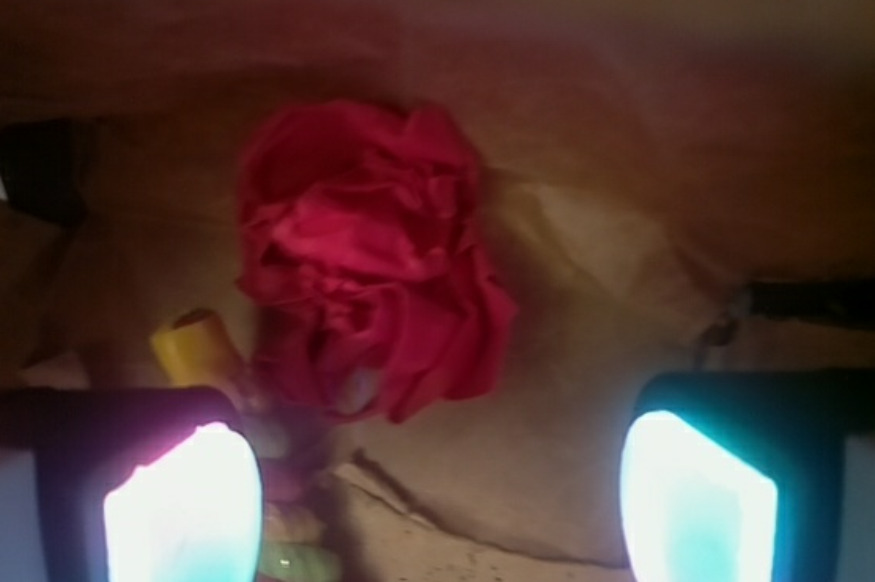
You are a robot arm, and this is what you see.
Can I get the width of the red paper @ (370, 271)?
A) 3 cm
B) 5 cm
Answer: B)
